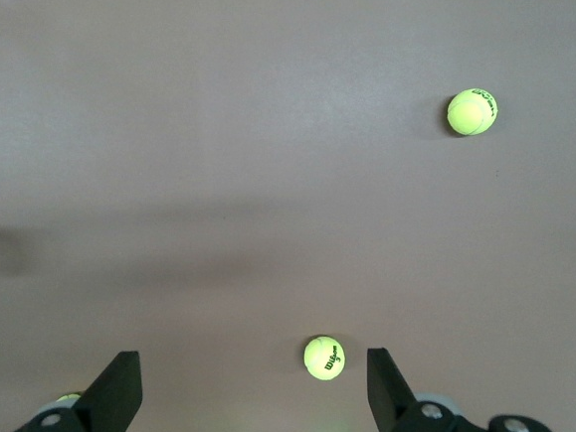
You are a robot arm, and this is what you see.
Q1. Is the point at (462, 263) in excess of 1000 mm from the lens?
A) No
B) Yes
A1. A) No

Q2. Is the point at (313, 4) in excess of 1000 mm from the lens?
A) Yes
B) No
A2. B) No

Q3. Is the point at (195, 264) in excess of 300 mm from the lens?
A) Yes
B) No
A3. A) Yes

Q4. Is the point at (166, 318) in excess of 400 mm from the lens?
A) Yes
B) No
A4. A) Yes

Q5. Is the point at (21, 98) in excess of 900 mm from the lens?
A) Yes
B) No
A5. B) No

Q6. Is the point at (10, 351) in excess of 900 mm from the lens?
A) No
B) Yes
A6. A) No

